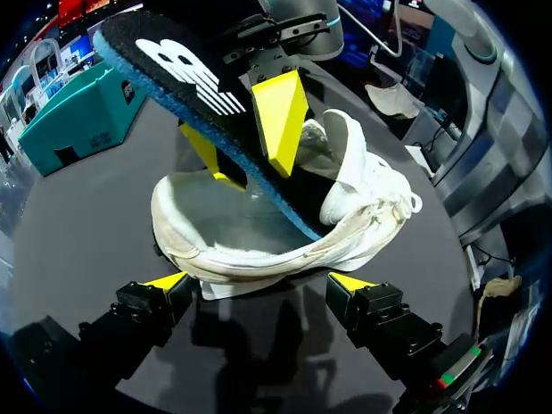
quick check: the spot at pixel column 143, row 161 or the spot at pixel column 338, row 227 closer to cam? the spot at pixel column 338, row 227
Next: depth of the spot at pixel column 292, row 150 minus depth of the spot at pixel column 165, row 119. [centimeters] -22.5 centimeters
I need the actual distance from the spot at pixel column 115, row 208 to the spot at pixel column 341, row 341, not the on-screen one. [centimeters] 32.3 centimeters
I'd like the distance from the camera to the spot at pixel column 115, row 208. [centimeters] 18.9 centimeters
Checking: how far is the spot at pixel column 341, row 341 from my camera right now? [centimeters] 15.2 centimeters
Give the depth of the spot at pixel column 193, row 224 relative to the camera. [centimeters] 9.7 centimeters
